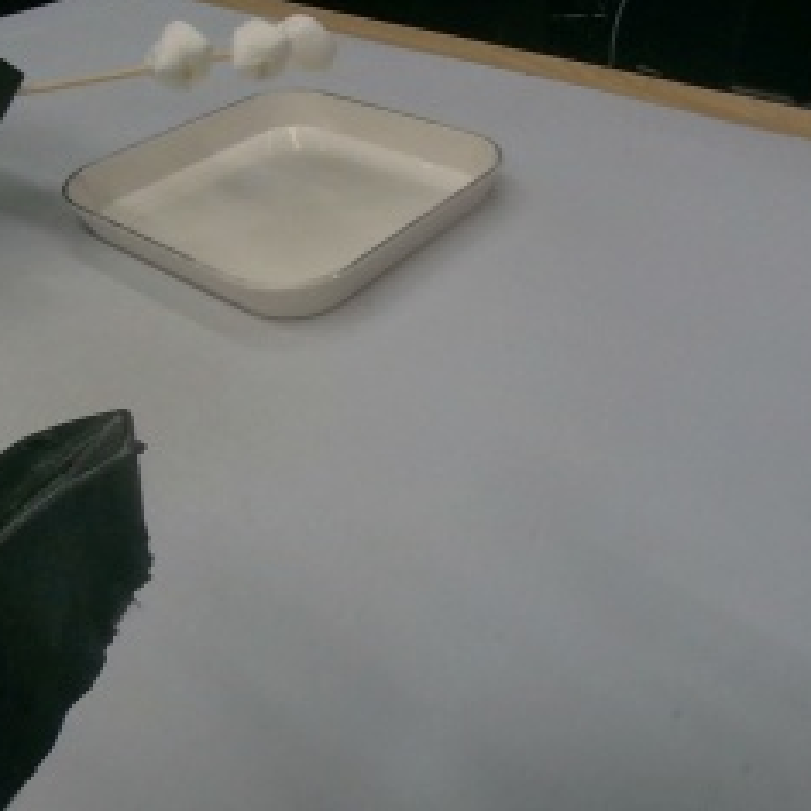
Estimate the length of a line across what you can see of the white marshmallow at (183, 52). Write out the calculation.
Actual size ≈ 2.4 cm
Edges: (158, 79), (201, 35)
Apparent size = √((201 − 158)² + (79 − 35)²) = 62 px
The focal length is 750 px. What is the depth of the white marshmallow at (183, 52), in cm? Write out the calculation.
Depth = focal length × actual size ÷ apparent size = 750 × 2.4 ÷ 62 = 29.0 cm
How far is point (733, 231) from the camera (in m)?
0.313
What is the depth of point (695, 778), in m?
0.153
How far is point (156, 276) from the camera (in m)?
0.294
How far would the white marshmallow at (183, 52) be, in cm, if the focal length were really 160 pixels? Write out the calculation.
Depth = focal length × actual size ÷ apparent size = 160 × 2.4 ÷ 62 = 6.2 cm
